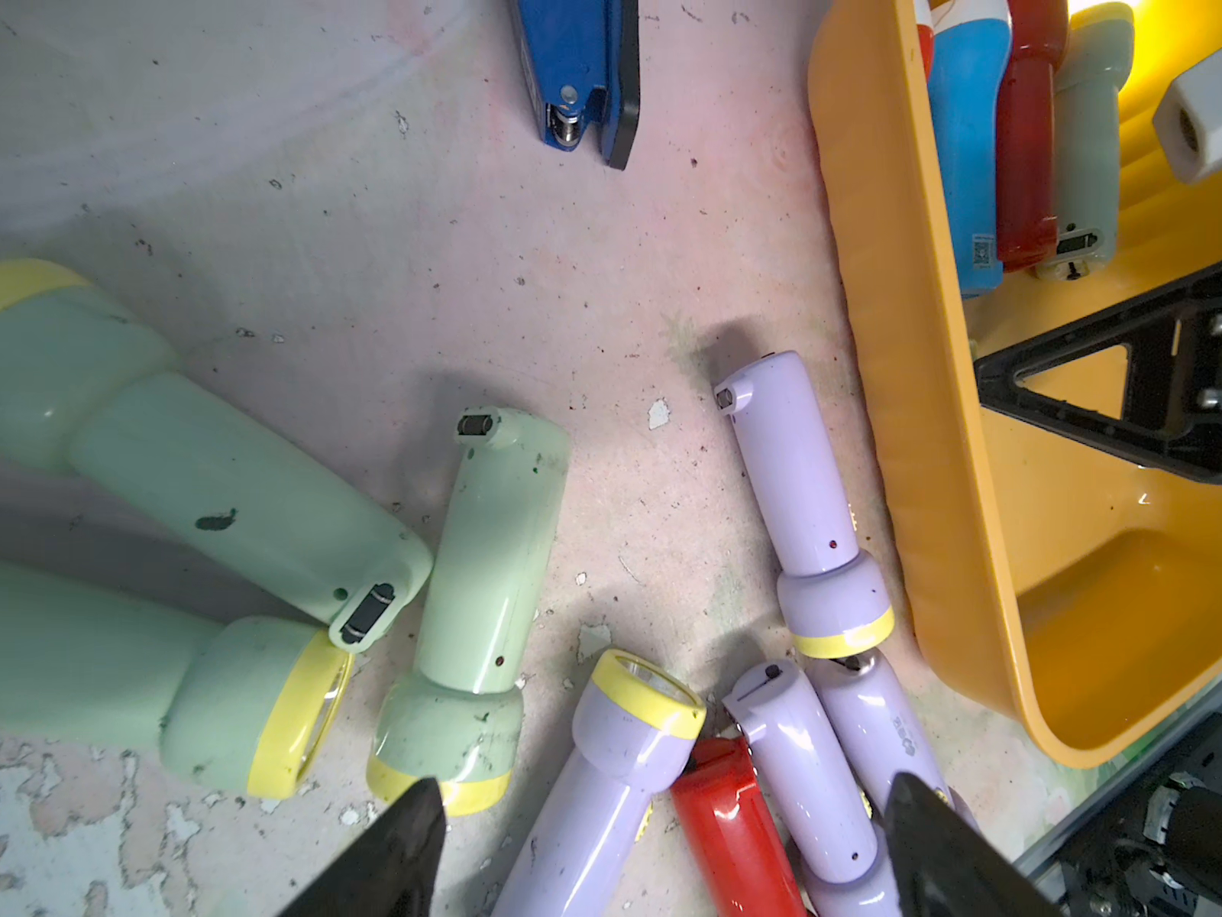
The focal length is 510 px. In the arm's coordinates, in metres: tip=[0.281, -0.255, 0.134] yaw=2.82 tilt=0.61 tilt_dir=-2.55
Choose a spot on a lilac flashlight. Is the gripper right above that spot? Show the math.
Lilac flashlight: at (830, 584)
Going straight down, the gripper lands at: (546, 625)
Gap right in the picture ~ 0.107 m
Gap up in the picture ~ 0.015 m
Picture right, in the arm's axes = (cos(yaw), sin(yaw)) = (cos(2.82), sin(2.82)) = (-0.949, 0.316)
Picture up, in the arm's axes = (-sin(yaw), cos(yaw)) = (-0.316, -0.949)
Move = gap right * picture right + gap up * picture up = 0.107 * (-0.949, 0.316) + 0.015 * (-0.316, -0.949) = (-0.106, 0.020) m
Goal = tip + move = (0.281, -0.255) + (-0.106, 0.020) = (0.175, -0.235) m
Distance to move = sqrt((-0.106)**2 + 0.020**2) = 0.108 m
Lined up (within 0.02 m)? 0.108 >= 0.02, so no
